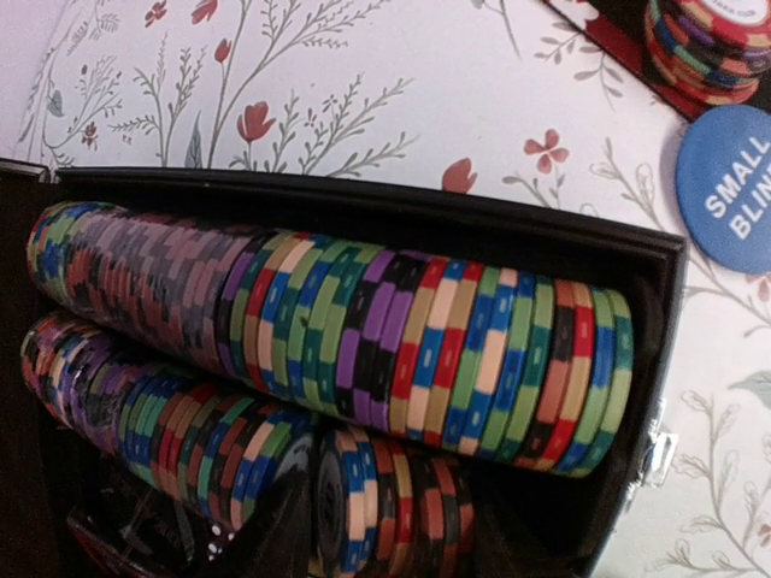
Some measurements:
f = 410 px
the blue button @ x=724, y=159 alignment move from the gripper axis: Right: 9.4 centimeters, up: 8.2 centimeters.
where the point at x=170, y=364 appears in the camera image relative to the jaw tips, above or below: Above.
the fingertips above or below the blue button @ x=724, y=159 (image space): Below.
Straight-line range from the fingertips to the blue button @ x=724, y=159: 12.8 centimeters.
